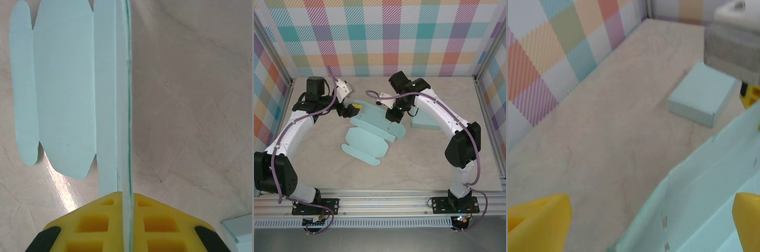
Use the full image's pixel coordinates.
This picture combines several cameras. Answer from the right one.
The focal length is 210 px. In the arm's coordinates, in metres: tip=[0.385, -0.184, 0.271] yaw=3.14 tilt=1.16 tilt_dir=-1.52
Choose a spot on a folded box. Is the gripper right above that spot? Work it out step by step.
Folded box: at (702, 94)
Going straight down, the gripper lands at: (666, 246)
Gap right in the image ≈ 0.086 m
Gap up in the image ≈ 0.294 m
Image right, in the arm's axes = (cos(yaw), sin(yaw)) = (cos(3.14), sin(3.14)) = (-1.000, 0.002)
Image up, in the arm's axes = (-sin(yaw), cos(yaw)) = (-0.002, -1.000)
Move = gap right × image right + gap up × image up = 0.086 × (-1.000, 0.002) + 0.294 × (-0.002, -1.000) = (-0.087, -0.294) m
Target = tip + move = (0.385, -0.184) + (-0.087, -0.294) = (0.298, -0.478) m
Distance to move = √((-0.087)² + (-0.294)²) = 0.307 m
Lined up (within 0.02 m)? 0.307 ≥ 0.02, so no
